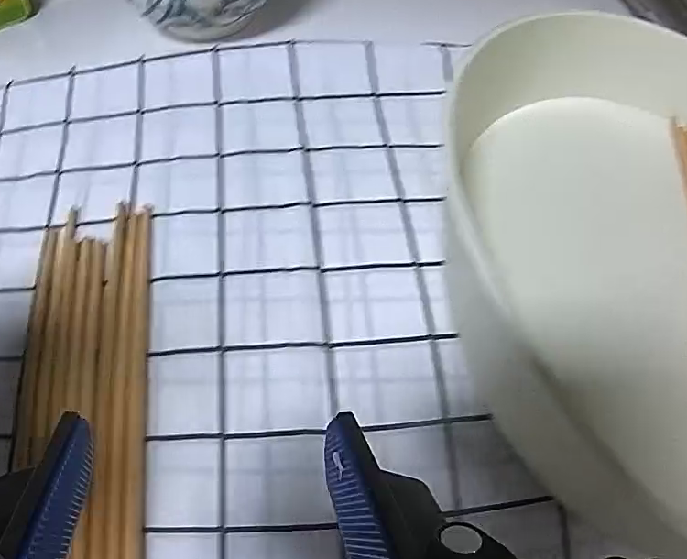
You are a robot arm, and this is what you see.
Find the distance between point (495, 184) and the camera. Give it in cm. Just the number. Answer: 27.4
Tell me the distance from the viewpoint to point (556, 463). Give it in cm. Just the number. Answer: 17.8
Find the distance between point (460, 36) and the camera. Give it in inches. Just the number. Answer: 15.4
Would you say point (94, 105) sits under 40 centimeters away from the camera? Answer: Yes
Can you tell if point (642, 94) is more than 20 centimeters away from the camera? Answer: Yes
